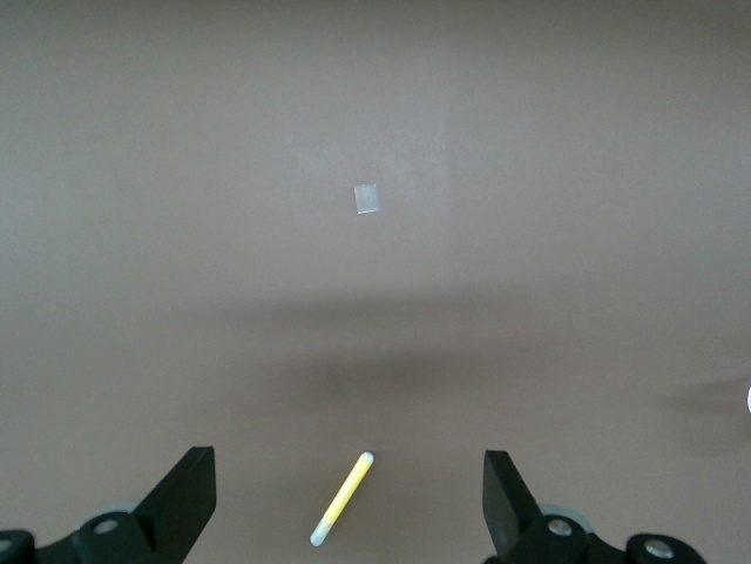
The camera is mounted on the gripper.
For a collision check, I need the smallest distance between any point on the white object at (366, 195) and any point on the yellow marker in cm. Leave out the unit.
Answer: 28
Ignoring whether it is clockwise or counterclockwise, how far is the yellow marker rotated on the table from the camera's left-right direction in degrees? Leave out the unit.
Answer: 60
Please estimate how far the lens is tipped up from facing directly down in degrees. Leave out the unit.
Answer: 7
